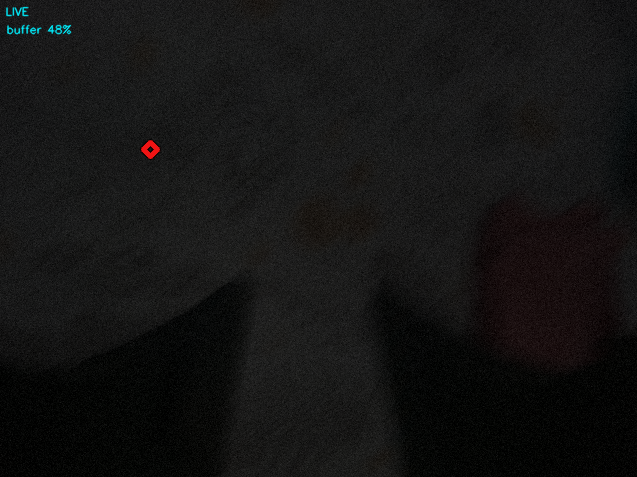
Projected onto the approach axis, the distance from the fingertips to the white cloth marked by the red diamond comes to one hundred eight millimetres.
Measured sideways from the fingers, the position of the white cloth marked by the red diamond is ninety-five millimetres to the left.
